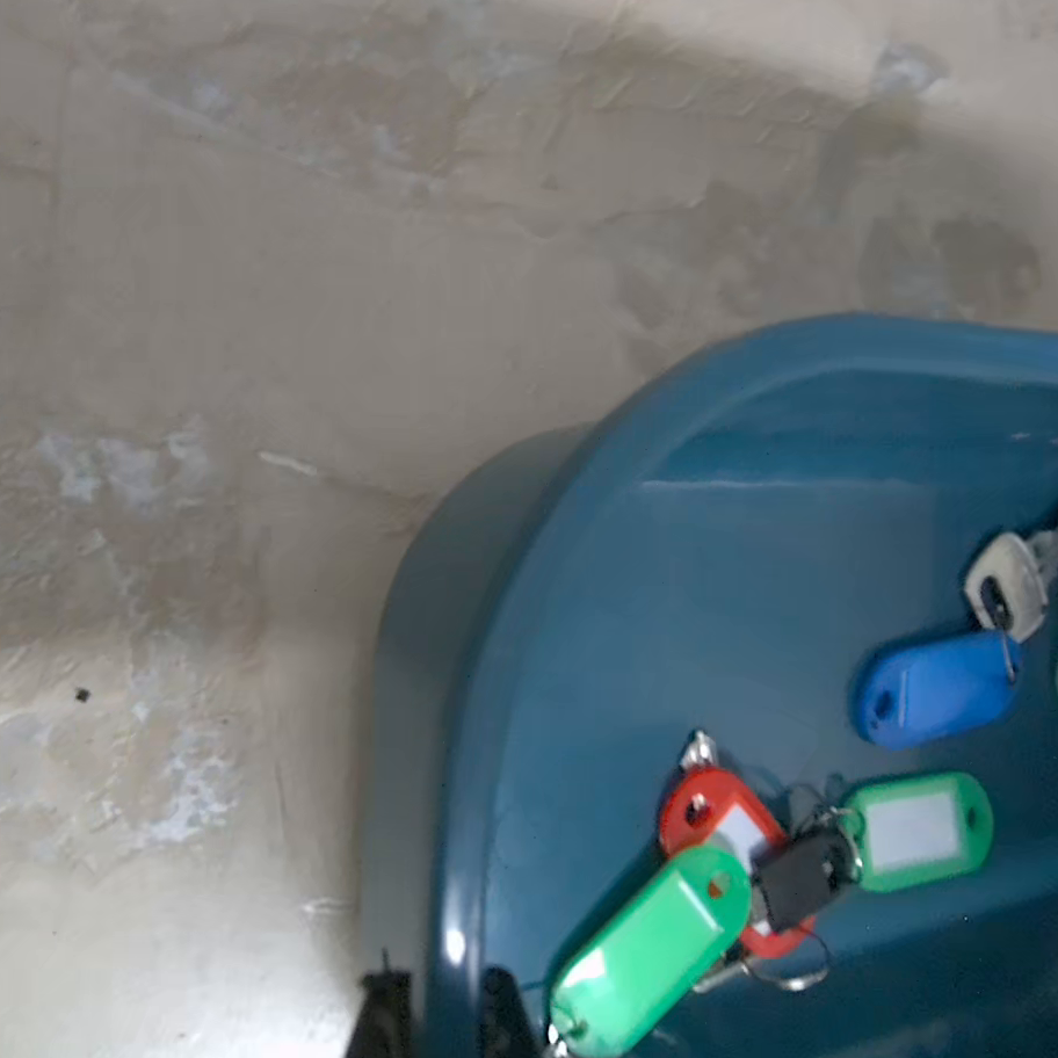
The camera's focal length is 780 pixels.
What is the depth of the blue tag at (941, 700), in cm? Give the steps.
Physical size ≈ 2.4 cm
Endpoints: (926, 642), (950, 734)
Size in pixels = sqrt((950 - 926)^2 + (734 - 642)^2) = 95 px
Distance = focal length * physical size / size in pixels = 780 * 2.4 / 95 = 19.7 cm
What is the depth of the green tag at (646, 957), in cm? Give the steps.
Physical size ≈ 5.3 cm
Endpoints: (564, 1042), (739, 863)
Size in pixels = sqrt((739 - 564)^2 + (1042 - 863)^2) = 250 px
Distance = focal length * physical size / size in pixels = 780 * 5.3 / 250 = 16.5 cm
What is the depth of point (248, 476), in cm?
14.7
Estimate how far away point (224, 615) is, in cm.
14.7
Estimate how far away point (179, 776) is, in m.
0.146
